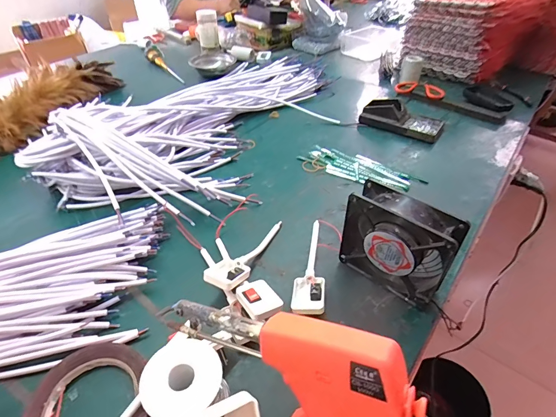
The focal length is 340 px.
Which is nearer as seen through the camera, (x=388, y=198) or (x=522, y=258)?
(x=388, y=198)

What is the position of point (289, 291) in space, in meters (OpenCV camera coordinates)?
(0.014, 0.101, 0.417)

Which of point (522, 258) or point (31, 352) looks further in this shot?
point (522, 258)

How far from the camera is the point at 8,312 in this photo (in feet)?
1.206

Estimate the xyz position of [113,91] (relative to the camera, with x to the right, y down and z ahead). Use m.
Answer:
(-0.425, -0.303, 0.880)

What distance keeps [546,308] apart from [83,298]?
170.2 centimetres

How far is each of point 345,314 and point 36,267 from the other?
1.221 ft

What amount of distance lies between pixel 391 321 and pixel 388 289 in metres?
0.041

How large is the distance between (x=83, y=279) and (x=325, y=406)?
1.104 feet

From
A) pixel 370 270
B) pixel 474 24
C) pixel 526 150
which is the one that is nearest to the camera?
pixel 370 270

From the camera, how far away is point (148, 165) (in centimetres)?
51.1

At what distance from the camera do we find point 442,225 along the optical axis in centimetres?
36.1

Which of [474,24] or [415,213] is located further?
[474,24]

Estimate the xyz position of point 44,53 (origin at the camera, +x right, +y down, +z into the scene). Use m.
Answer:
(-1.576, -1.048, 2.308)

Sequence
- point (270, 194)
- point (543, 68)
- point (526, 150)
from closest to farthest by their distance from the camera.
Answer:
point (270, 194)
point (543, 68)
point (526, 150)

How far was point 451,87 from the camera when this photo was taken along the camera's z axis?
0.928 m

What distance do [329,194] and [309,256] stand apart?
0.490 ft

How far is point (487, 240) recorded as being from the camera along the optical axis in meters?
1.337

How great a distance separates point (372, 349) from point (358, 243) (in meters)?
0.255

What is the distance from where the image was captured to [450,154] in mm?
651

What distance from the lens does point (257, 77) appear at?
35.78 inches

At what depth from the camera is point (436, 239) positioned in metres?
0.338

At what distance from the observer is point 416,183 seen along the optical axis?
59.6 centimetres
